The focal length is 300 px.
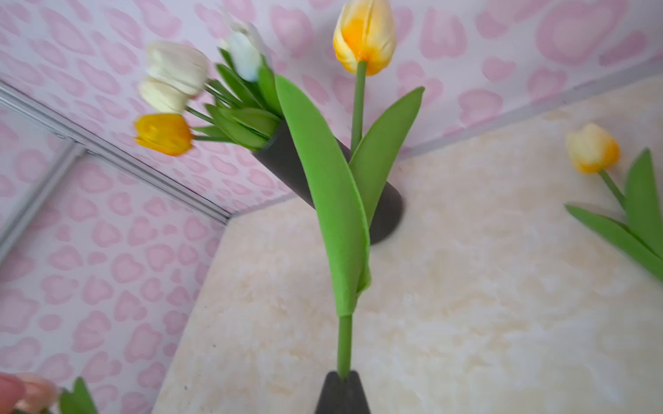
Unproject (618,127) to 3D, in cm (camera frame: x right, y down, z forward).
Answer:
(28.5, -7.3, 28.7)

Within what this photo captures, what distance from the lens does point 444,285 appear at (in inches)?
13.08

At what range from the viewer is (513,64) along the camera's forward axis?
352mm

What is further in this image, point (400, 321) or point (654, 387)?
point (400, 321)

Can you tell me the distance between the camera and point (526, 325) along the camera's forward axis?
0.261 metres

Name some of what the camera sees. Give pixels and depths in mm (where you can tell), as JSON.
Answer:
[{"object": "black vase", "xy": [286, 160]}, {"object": "yellow-cream tulip", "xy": [364, 30], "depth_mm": 146}]

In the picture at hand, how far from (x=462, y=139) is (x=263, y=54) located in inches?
11.42

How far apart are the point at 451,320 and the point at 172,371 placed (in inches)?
27.06

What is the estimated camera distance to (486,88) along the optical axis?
0.386 meters

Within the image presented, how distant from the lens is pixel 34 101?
2.236 feet

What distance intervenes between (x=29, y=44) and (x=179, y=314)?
62.9 cm

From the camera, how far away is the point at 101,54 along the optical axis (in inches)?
20.56

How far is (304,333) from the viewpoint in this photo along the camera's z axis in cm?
45.3

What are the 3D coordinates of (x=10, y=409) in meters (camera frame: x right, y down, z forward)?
(-0.219, 0.130, 0.203)

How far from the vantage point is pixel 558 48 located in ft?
1.069

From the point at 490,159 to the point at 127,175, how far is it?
86.1cm

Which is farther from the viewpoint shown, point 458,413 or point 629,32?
point 629,32

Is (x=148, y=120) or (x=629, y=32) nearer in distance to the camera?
(x=148, y=120)
